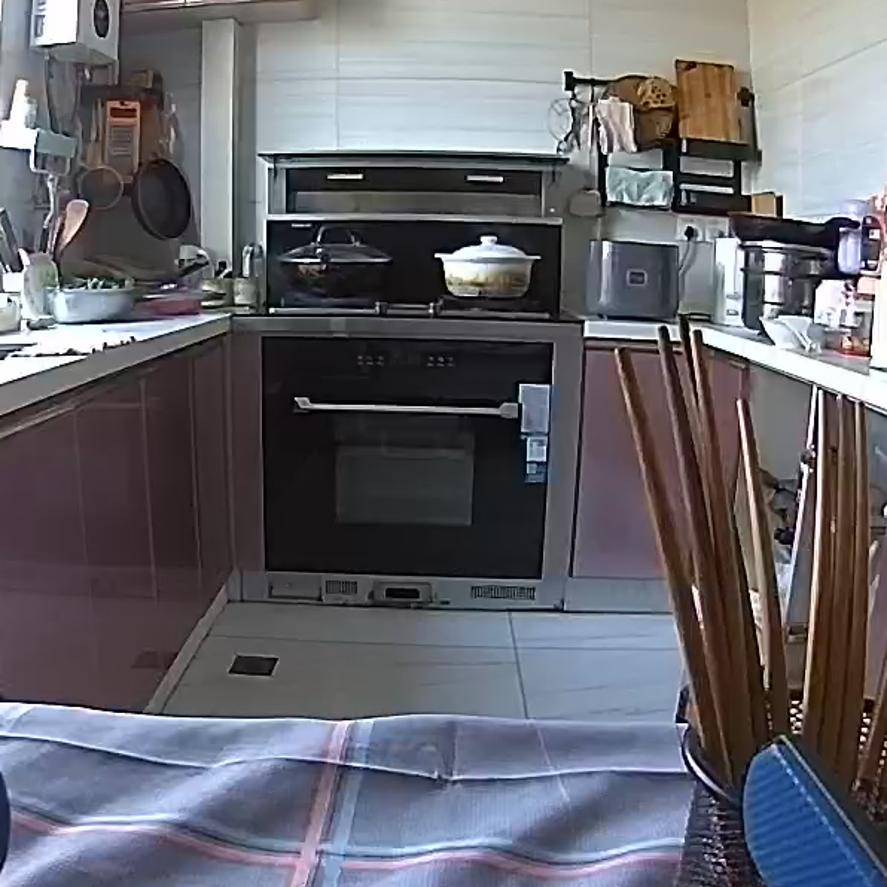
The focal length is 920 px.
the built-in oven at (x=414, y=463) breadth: 0.89 m
